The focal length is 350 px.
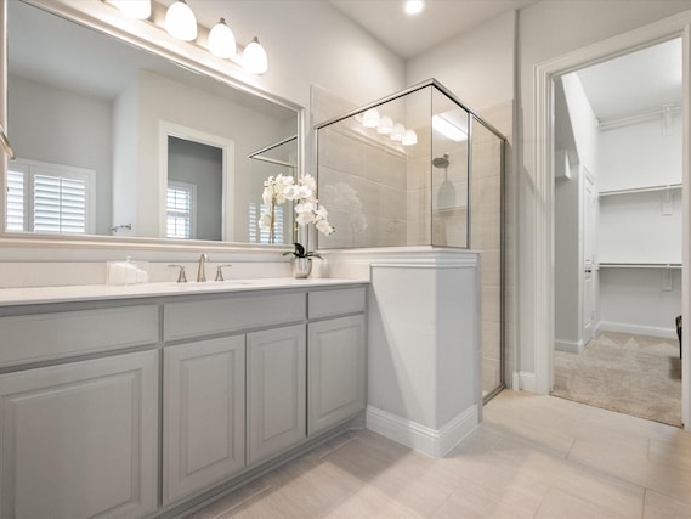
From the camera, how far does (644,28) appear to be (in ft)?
7.31

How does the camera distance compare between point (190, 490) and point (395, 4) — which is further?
point (395, 4)

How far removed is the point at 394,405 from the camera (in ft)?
6.22

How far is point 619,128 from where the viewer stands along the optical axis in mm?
4796

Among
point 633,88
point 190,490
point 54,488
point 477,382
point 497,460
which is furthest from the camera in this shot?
point 633,88

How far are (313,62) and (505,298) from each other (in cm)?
221

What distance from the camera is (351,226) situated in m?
2.48

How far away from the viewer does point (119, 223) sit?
1.51 m

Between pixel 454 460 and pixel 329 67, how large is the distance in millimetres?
2584

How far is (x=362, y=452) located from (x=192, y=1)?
2.46 metres

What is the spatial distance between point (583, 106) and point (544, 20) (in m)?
1.93

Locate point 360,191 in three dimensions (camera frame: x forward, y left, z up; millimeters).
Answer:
(2602, -102, 507)

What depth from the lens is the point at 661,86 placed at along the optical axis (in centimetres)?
390

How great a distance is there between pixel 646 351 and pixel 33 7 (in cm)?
538

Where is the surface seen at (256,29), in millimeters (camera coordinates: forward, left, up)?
(2047, 533, 1368)

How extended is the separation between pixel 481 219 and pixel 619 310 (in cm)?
362

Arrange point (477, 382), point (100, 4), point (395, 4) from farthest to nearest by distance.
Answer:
point (395, 4), point (477, 382), point (100, 4)

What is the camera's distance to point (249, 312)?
1.41 metres

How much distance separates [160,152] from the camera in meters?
1.65

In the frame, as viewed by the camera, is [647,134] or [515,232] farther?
[647,134]

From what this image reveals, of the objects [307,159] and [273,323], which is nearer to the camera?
[273,323]

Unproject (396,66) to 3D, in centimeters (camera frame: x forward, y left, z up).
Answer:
(321, -46, 177)

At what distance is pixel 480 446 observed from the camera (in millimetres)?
1848
